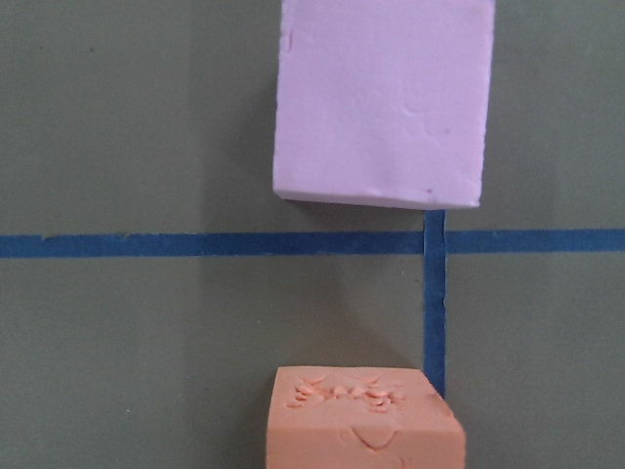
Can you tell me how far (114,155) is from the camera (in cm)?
19.0

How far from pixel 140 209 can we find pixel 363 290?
0.332 ft

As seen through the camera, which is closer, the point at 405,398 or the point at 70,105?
the point at 405,398

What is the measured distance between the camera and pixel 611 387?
0.654 feet

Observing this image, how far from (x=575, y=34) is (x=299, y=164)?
144mm

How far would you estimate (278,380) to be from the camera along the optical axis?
0.180 m

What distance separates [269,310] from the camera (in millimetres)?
195

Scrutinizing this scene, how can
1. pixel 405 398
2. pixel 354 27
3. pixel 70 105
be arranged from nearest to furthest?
1. pixel 354 27
2. pixel 405 398
3. pixel 70 105

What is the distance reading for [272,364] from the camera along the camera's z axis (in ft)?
0.644

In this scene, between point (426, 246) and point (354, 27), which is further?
point (426, 246)

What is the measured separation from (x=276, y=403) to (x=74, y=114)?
0.468ft

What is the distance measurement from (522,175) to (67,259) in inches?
7.77

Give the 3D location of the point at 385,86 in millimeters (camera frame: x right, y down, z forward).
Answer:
(21, -44, 132)

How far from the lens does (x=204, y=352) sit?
19.5 centimetres

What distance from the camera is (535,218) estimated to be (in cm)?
19.5

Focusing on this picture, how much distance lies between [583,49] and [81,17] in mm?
211

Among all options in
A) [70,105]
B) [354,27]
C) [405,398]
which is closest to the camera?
[354,27]

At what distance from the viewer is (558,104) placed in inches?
7.60

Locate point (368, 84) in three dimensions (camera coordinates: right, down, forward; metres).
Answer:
(0.016, -0.044, 0.132)

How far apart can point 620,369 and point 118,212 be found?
0.751ft

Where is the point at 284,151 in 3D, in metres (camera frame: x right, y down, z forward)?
(-0.008, -0.025, 0.133)

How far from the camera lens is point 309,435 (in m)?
0.137

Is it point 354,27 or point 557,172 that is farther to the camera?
point 557,172
